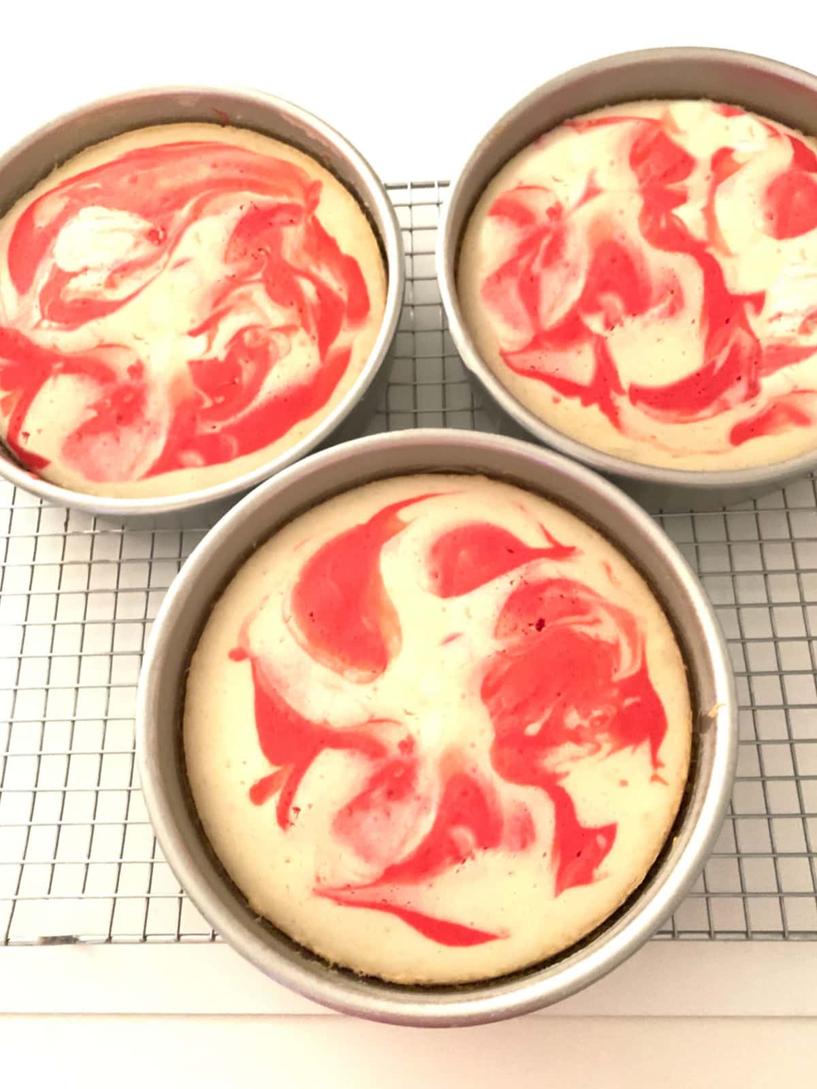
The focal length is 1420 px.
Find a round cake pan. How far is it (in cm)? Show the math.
Position in the image: (315, 491)
Endpoints: (141, 714), (733, 735)
Size in the image = √((733 - 141)² + (735 - 714)²) = 592 px
Real size ≈ 21.3 cm
Depth = focal length × real size / size in the image = 1420 × 21.3 / 592 = 51.1 cm
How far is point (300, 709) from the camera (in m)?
0.52
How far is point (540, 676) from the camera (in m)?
0.52
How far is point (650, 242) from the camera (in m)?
0.59
